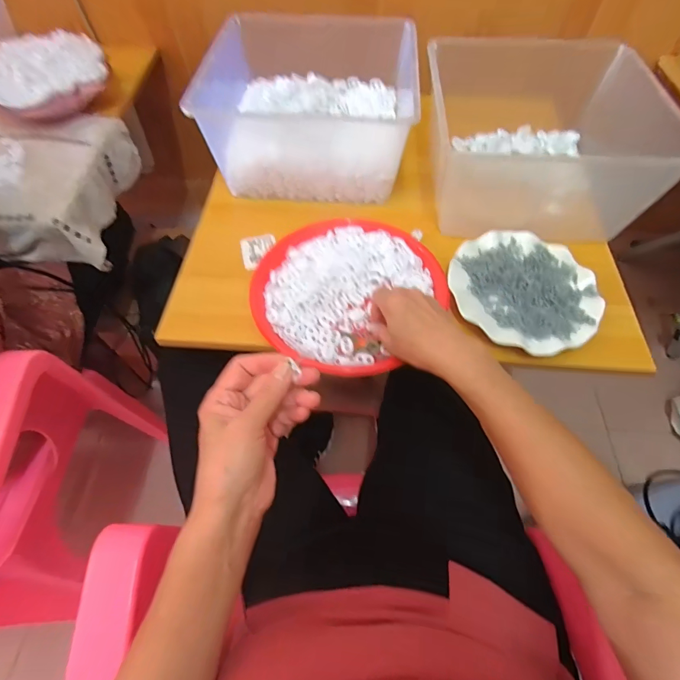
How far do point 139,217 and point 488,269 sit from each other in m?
0.96

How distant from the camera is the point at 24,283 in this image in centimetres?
58.2

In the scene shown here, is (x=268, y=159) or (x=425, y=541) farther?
(x=268, y=159)

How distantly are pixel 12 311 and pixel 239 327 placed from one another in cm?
31.8

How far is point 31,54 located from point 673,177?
98.9cm

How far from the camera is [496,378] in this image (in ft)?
1.09

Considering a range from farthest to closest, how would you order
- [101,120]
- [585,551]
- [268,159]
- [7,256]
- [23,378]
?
[101,120] > [7,256] > [268,159] > [23,378] > [585,551]

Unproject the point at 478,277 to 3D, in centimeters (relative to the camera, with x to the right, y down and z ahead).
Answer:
(17.8, -8.0, 50.1)

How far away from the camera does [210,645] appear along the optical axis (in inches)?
10.85

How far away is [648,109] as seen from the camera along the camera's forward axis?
549mm

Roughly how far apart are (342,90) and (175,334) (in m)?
0.50

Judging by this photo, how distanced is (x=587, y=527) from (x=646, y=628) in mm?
59

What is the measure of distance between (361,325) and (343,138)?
30.9 centimetres

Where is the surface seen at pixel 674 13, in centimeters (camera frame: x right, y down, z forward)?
(63.3, -61.8, 73.8)

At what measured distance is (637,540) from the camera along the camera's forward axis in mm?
265

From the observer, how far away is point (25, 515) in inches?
21.60

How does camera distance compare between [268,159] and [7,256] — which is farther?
[7,256]

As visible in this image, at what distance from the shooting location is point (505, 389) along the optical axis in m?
0.33

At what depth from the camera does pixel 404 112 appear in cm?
64.5

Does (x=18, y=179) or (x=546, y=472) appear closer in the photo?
(x=546, y=472)

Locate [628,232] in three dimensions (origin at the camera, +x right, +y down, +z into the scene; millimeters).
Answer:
(802, -299, 1086)

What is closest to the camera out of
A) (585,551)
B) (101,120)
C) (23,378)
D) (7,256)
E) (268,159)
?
(585,551)

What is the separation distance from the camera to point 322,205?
0.64 meters
